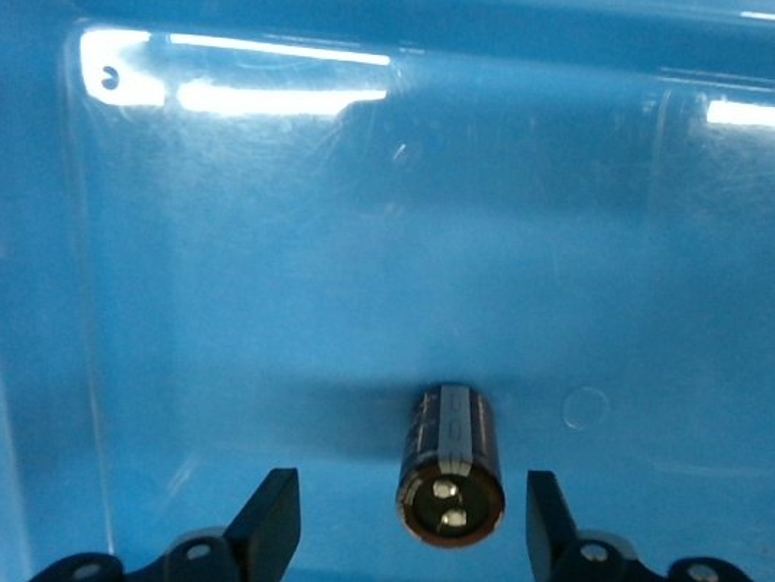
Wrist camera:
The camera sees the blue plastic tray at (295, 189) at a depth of 17.4 centimeters.
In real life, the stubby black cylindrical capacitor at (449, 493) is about 5.2 centimeters long.
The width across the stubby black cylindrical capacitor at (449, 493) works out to 2.8 centimeters.
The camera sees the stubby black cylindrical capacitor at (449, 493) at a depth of 15.2 centimeters.
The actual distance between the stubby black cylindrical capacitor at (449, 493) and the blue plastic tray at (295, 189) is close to 10.1 centimeters.
